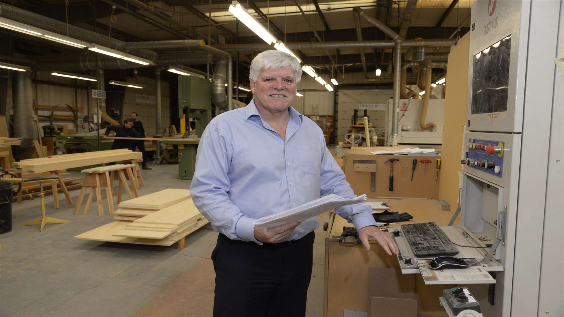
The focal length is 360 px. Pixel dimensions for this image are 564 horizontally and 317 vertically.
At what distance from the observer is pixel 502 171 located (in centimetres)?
132

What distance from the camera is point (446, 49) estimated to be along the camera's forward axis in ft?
38.6

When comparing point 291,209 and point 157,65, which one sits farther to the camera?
point 157,65

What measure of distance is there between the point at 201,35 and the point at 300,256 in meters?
9.87

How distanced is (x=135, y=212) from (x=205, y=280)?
63.1 inches

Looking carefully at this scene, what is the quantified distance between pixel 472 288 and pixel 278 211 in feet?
3.08

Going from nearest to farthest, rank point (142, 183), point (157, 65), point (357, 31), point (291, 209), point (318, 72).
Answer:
point (291, 209), point (142, 183), point (357, 31), point (157, 65), point (318, 72)

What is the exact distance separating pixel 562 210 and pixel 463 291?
0.43 m

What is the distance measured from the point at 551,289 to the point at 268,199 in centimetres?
105

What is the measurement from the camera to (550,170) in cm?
123

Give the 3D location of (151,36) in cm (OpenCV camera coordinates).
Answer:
(-382, -357, 1056)

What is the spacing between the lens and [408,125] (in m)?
6.19

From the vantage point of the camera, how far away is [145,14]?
7488 mm

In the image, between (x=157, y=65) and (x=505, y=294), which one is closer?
(x=505, y=294)

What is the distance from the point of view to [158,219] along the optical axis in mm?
3844

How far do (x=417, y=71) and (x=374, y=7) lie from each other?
179cm

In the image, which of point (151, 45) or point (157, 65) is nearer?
point (151, 45)

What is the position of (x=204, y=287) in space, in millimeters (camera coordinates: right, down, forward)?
(-613, 1023, 2871)

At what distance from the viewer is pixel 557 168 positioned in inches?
47.8

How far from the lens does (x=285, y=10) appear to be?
7676 mm

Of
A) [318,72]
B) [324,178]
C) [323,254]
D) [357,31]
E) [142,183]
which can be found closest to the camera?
[324,178]

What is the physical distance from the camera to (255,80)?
149 centimetres

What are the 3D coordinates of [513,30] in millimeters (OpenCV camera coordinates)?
(810, -450, 1270)
